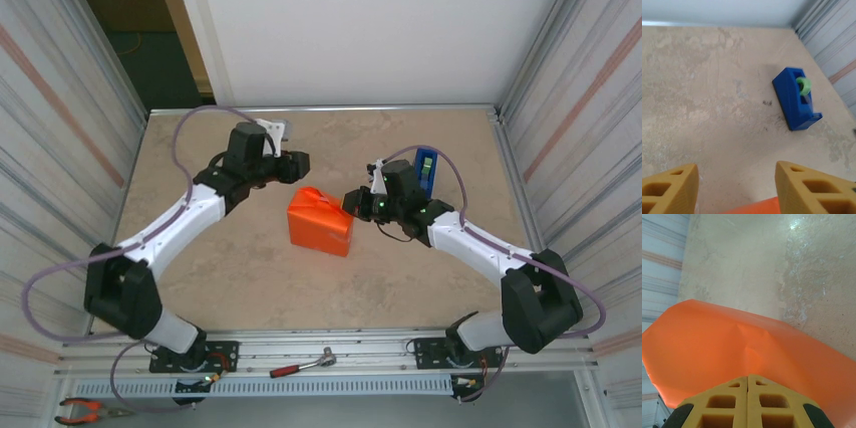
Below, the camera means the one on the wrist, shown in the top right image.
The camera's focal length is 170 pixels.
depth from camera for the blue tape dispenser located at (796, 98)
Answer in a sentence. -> The blue tape dispenser located at (796, 98) appears at a camera distance of 41.5 cm.
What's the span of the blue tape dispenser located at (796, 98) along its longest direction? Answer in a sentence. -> The overall length of the blue tape dispenser located at (796, 98) works out to 16.0 cm.
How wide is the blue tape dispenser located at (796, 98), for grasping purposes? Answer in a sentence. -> The width across the blue tape dispenser located at (796, 98) works out to 8.1 cm.
